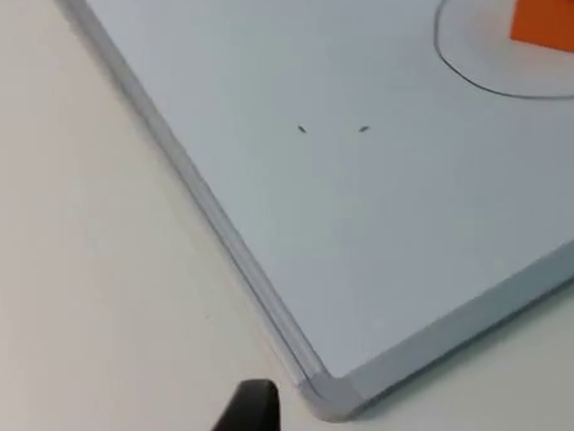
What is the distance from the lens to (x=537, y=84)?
0.474 m

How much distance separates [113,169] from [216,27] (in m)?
0.125

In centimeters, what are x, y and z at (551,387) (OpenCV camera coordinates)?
(13.2, 8.5, 38.4)

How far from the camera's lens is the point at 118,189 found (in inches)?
18.62

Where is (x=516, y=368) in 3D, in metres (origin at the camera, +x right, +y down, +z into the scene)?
(0.116, 0.077, 0.391)

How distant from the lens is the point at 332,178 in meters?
0.454

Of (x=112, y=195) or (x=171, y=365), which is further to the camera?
(x=112, y=195)

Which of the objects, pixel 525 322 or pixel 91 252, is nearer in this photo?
pixel 525 322

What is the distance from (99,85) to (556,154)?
0.294m

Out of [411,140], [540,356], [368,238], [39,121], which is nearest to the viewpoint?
[540,356]

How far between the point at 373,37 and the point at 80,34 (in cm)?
20.1

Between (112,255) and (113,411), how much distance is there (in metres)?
0.092

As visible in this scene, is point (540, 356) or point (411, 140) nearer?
point (540, 356)

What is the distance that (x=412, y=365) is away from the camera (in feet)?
1.278

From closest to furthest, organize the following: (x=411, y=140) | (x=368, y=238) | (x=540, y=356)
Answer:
(x=540, y=356) < (x=368, y=238) < (x=411, y=140)

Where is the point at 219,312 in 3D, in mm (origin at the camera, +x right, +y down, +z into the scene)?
(-36, 53, 423)

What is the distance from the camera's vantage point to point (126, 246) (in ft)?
1.480

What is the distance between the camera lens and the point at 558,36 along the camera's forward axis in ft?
1.562

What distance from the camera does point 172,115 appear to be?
1.616 feet

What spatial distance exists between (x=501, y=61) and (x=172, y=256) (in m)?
0.236

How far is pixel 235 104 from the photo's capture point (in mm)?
492

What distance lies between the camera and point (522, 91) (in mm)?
471

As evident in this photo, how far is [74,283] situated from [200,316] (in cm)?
7.6
